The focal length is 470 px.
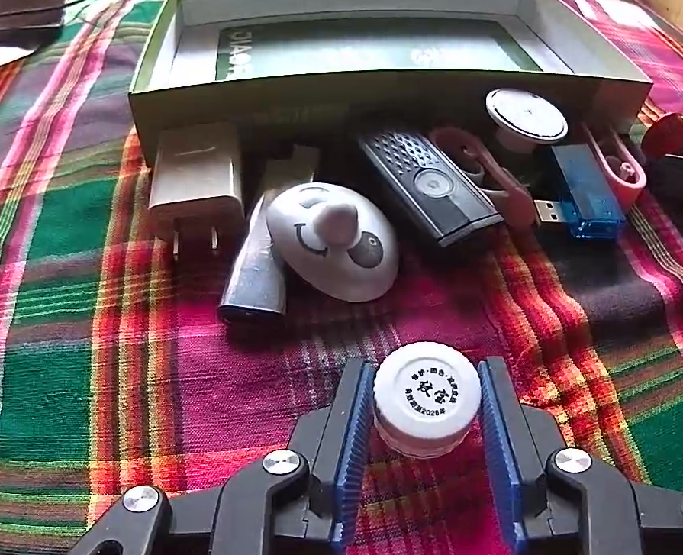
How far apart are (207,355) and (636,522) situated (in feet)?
0.39

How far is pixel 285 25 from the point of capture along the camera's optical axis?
0.26 meters

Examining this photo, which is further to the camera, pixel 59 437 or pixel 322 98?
pixel 322 98

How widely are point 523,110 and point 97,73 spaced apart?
238mm

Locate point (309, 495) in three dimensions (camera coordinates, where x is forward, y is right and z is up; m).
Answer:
(0.076, -0.007, -0.038)

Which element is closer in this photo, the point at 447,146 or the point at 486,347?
the point at 486,347

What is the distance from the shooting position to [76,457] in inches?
4.56

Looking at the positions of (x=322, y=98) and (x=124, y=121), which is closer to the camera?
(x=322, y=98)

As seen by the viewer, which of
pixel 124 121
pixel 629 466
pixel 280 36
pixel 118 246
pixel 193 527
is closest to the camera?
pixel 193 527

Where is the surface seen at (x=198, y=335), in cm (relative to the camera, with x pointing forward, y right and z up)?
(14.0, -4.4, -1.8)

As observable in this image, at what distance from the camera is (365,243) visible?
5.58 inches

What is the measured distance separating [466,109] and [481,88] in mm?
12

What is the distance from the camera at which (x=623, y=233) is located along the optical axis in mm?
170

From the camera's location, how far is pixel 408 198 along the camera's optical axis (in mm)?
148

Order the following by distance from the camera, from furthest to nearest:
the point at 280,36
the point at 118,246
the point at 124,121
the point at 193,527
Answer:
1. the point at 280,36
2. the point at 124,121
3. the point at 118,246
4. the point at 193,527

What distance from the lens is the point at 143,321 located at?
0.14 m

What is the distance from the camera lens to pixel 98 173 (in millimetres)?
182

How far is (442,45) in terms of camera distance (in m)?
0.25

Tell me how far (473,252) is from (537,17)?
22.9 centimetres

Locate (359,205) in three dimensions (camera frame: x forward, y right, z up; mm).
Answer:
(150, 6, 23)

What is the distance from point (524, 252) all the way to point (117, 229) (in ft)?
0.50

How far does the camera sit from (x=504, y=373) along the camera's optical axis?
0.11m

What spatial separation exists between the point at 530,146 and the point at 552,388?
94 mm
